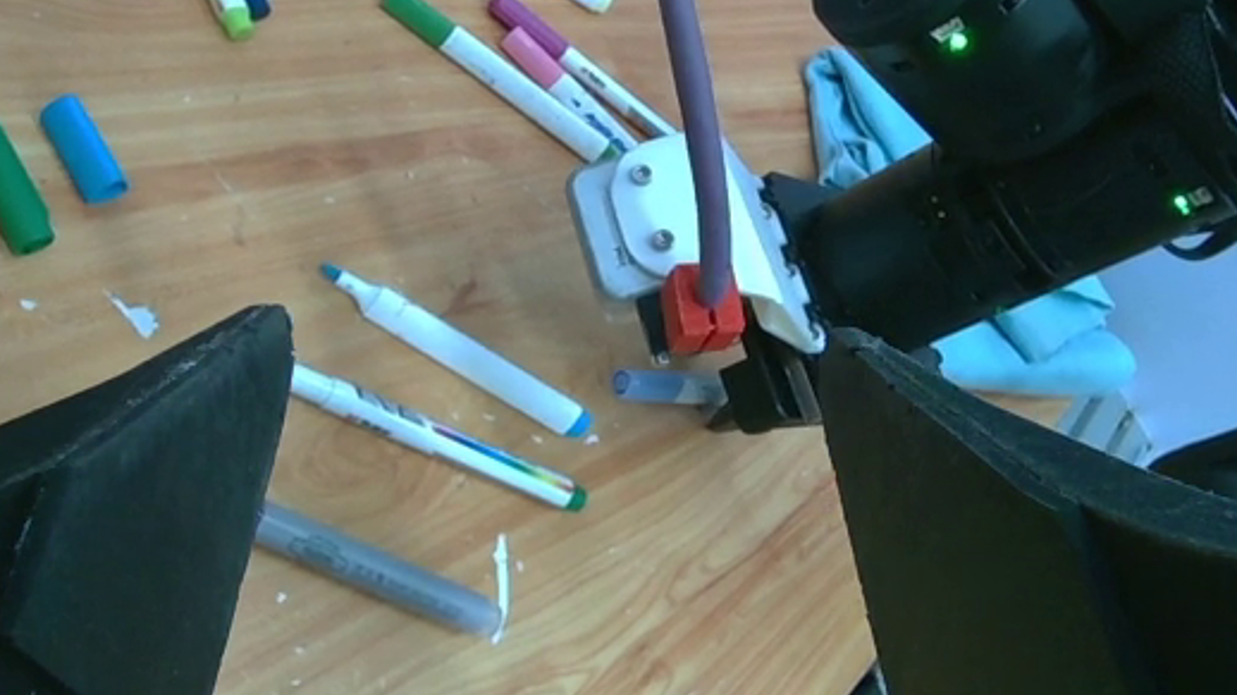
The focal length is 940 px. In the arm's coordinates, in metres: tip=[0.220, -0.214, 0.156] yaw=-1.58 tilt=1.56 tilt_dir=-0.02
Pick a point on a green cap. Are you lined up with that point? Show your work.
Green cap: pixel (428, 25)
Going straight down, the gripper lands at: (209, 575)
Gap right in the picture ≈ 0.029 m
Gap up in the picture ≈ 0.228 m
Picture right, in the arm's axes = (cos(yaw), sin(yaw)) = (cos(-1.58), sin(-1.58)) = (-0.009, -1.000)
Picture up, in the arm's axes = (-sin(yaw), cos(yaw)) = (1.000, -0.009)
Move = gap right · picture right + gap up · picture up = 0.029 · (-0.009, -1.000) + 0.228 · (1.000, -0.009) = (0.228, -0.031) m
Target = tip + move = (0.220, -0.214) + (0.228, -0.031) = (0.448, -0.245) m
Length of the move = √(0.228² + (-0.031)²) = 0.230 m
Lined up (within 0.02 m)? 0.230 ≥ 0.02, so no
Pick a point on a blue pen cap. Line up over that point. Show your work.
Blue pen cap: pixel (99, 180)
Going straight down, the gripper lands at: (209, 575)
Gap right in the picture ≈ -0.062 m
Gap up in the picture ≈ 0.093 m
Picture right, in the arm's axes = (cos(yaw), sin(yaw)) = (cos(-1.58), sin(-1.58)) = (-0.009, -1.000)
Picture up, in the arm's axes = (-sin(yaw), cos(yaw)) = (1.000, -0.009)
Move = gap right · picture right + gap up · picture up = -0.062 · (-0.009, -1.000) + 0.093 · (1.000, -0.009) = (0.094, 0.061) m
Target = tip + move = (0.220, -0.214) + (0.094, 0.061) = (0.314, -0.153) m
Length of the move = √(0.094² + 0.061²) = 0.112 m
Lined up to begin with (within 0.02 m)? 0.112 ≥ 0.02, so no
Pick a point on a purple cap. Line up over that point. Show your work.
Purple cap: pixel (507, 8)
Going straight down, the gripper lands at: (209, 575)
Gap right in the picture ≈ 0.064 m
Gap up in the picture ≈ 0.265 m
Picture right, in the arm's axes = (cos(yaw), sin(yaw)) = (cos(-1.58), sin(-1.58)) = (-0.009, -1.000)
Picture up, in the arm's axes = (-sin(yaw), cos(yaw)) = (1.000, -0.009)
Move = gap right · picture right + gap up · picture up = 0.064 · (-0.009, -1.000) + 0.265 · (1.000, -0.009) = (0.264, -0.066) m
Target = tip + move = (0.220, -0.214) + (0.264, -0.066) = (0.484, -0.280) m
Length of the move = √(0.264² + (-0.066)²) = 0.272 m
Lined up to begin with (within 0.02 m)? 0.272 ≥ 0.02, so no
